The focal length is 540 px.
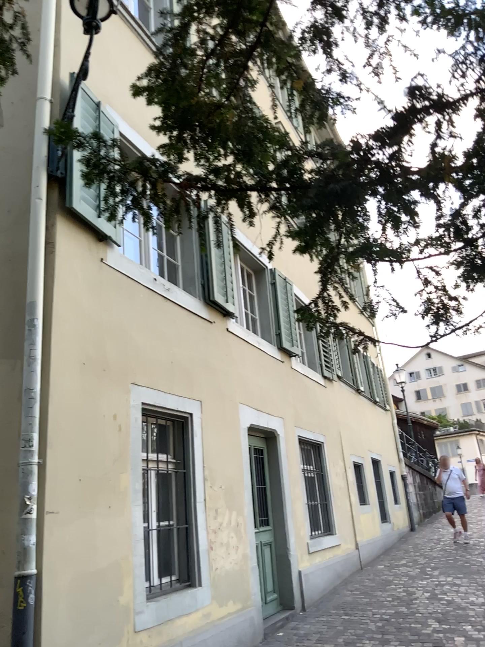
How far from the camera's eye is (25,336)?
11.5 feet

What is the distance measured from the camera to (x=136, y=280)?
183 inches

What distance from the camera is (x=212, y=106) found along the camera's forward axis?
2.06m

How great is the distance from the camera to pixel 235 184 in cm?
182

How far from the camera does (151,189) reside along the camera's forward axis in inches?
72.4

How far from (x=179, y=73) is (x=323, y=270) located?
835 mm

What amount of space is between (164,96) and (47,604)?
278cm

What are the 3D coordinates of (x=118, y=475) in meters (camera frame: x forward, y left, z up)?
(3.90, 0.90, -1.11)

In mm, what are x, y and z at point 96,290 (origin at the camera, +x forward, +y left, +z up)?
(4094, 1122, 236)

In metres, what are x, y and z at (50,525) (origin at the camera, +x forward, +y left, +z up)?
(3.17, 1.14, -1.20)

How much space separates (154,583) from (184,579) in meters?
0.49

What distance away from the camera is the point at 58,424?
3.39 metres

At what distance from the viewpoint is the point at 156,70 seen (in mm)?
1781

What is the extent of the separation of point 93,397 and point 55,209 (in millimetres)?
1337

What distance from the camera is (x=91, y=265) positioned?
4090mm

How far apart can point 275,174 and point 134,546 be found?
311cm

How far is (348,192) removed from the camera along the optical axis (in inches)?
32.0

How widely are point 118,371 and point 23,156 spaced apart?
170cm
